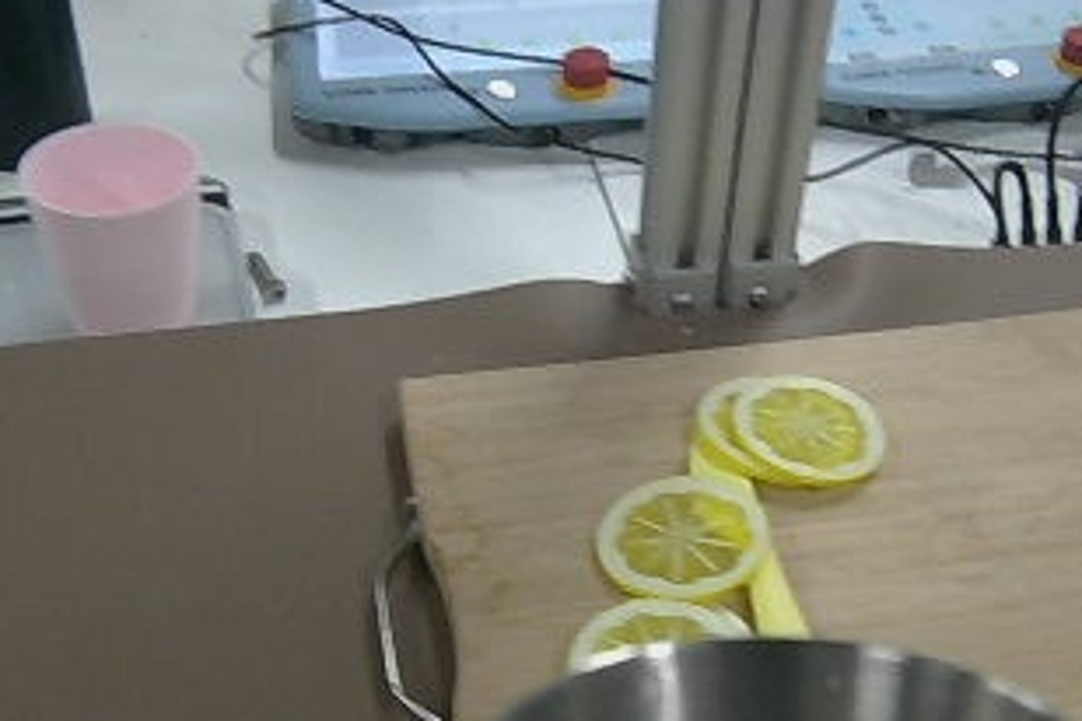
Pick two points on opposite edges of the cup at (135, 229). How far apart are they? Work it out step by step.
Real size ≈ 6.7 cm
Opposite edges: (36, 229), (197, 229)
Size in the image = 197 - 36 = 161 px
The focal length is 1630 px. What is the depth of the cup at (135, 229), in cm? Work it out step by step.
Depth = focal length * real size / size in the image = 1630 * 6.7 / 161 = 67.8 cm
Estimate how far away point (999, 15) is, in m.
1.07
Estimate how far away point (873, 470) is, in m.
0.59
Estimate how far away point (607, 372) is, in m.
0.62
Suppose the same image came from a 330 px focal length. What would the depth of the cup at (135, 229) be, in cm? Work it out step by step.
Depth = focal length * real size / size in the image = 330 * 6.7 / 161 = 13.7 cm
